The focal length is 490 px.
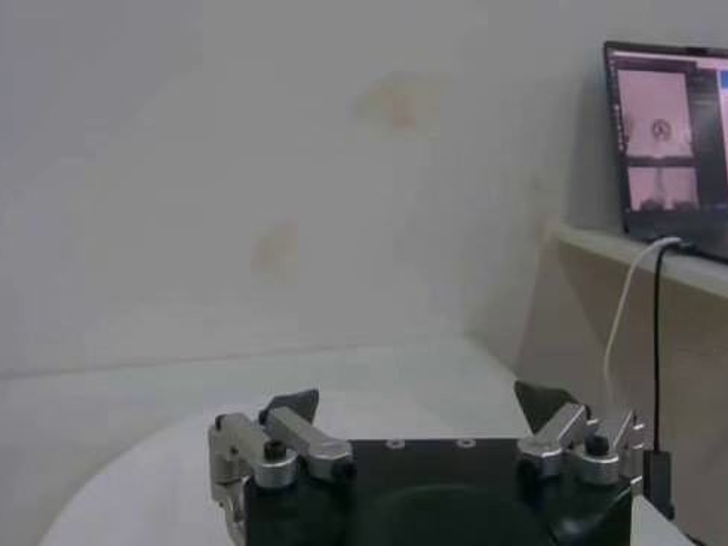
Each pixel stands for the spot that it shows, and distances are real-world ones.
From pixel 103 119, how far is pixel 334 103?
0.261 m

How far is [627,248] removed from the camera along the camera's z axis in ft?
1.823

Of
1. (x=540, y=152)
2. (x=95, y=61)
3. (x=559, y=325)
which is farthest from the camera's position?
(x=559, y=325)

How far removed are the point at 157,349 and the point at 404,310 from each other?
32.5 centimetres

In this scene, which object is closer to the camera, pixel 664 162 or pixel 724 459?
pixel 664 162

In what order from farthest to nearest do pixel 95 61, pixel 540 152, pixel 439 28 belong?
pixel 540 152 → pixel 439 28 → pixel 95 61

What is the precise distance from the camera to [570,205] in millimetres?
714

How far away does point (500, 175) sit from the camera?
68.2cm

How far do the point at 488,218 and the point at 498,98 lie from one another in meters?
0.164

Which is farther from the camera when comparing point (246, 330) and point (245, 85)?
point (246, 330)

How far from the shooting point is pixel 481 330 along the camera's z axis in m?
0.724

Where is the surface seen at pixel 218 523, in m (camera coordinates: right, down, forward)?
(-0.105, 0.181, 0.357)

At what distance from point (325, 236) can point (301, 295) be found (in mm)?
85

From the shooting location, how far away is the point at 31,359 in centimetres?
60.1

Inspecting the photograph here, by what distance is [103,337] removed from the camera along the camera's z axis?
0.614 m

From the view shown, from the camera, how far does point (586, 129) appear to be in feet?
2.285

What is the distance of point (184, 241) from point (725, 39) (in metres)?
0.854

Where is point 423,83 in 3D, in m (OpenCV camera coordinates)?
(0.078, -0.244, 0.632)

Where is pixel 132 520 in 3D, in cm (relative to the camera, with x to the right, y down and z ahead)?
(-16.6, 17.8, 35.7)

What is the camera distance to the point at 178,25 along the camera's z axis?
55.9 cm

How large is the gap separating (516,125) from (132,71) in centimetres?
48.2

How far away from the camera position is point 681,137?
670mm
